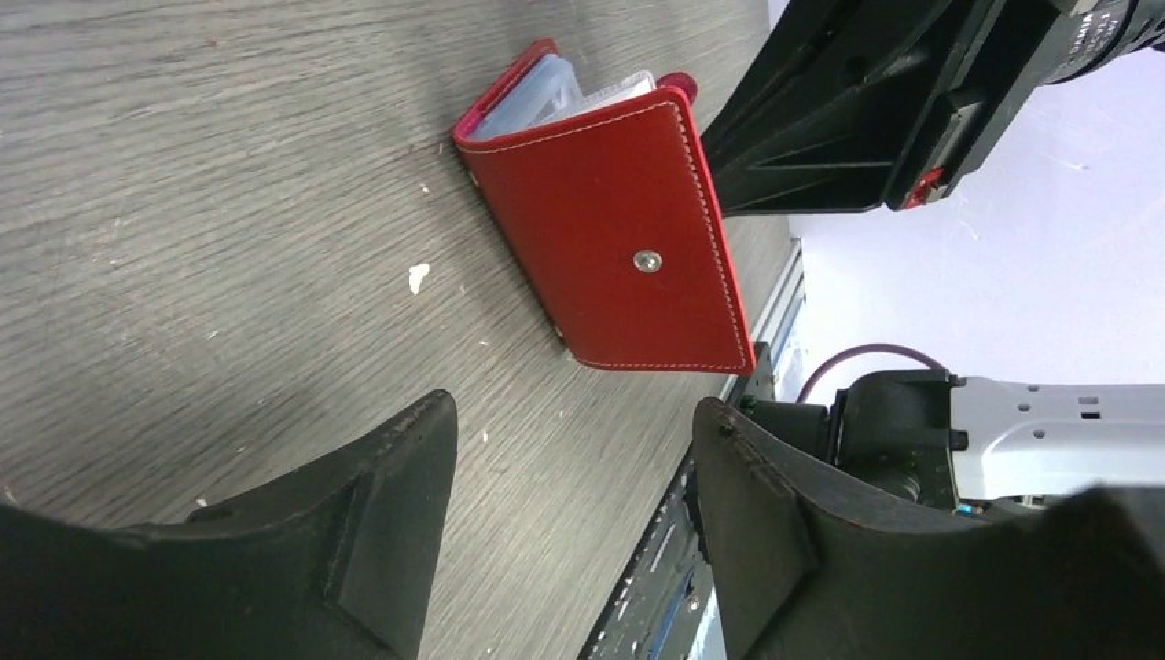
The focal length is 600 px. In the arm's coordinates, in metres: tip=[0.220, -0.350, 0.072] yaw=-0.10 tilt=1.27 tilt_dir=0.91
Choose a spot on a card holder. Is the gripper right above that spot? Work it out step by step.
Card holder: at (596, 179)
Where the gripper would land: (406, 399)
Gap right in the image ≈ 0.019 m
Gap up in the image ≈ 0.063 m
Image right, in the arm's axes = (cos(yaw), sin(yaw)) = (cos(-0.10), sin(-0.10)) = (0.995, -0.100)
Image up, in the arm's axes = (-sin(yaw), cos(yaw)) = (0.100, 0.995)
Move = gap right · image right + gap up · image up = 0.019 · (0.995, -0.100) + 0.063 · (0.100, 0.995) = (0.025, 0.061) m
New position = tip + move = (0.220, -0.350) + (0.025, 0.061) = (0.245, -0.289) m
Length of the move = √(0.025² + 0.061²) = 0.066 m
Lined up (within 0.02 m)? 0.066 ≥ 0.02, so no
